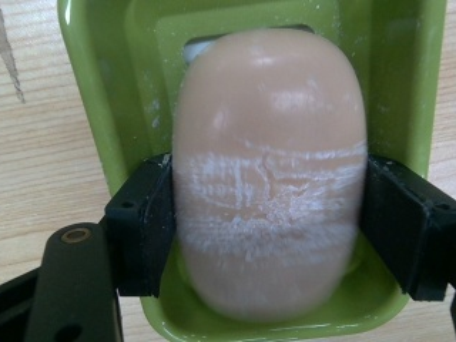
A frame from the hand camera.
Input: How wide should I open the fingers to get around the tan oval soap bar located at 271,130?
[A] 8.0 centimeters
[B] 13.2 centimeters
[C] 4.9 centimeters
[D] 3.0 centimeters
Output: C
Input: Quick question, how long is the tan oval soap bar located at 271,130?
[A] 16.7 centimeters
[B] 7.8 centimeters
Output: B
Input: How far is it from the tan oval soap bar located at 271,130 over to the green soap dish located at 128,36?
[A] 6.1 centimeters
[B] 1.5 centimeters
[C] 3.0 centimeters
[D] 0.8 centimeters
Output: A
